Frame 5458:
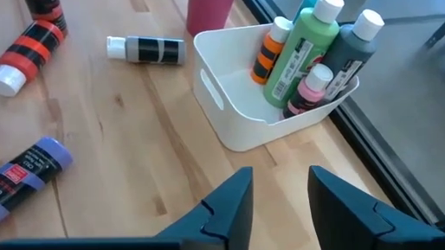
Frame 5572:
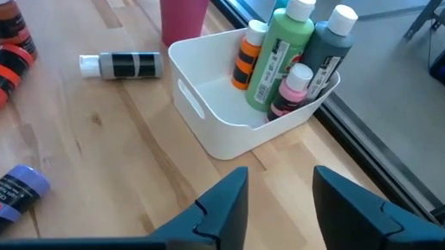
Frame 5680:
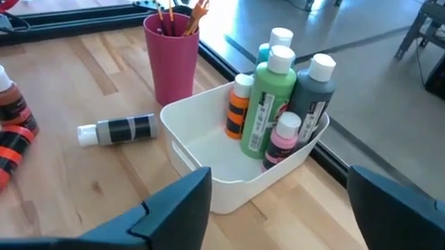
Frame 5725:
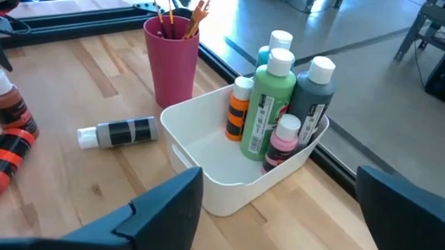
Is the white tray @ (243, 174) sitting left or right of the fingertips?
Left, that's it.
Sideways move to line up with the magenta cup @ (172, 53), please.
0.132 m to the left, more or less.
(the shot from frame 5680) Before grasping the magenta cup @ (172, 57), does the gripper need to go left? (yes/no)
Yes
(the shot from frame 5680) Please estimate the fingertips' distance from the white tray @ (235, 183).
About 0.187 m straight-line.
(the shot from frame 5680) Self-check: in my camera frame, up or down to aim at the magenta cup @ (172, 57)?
Direction: up.
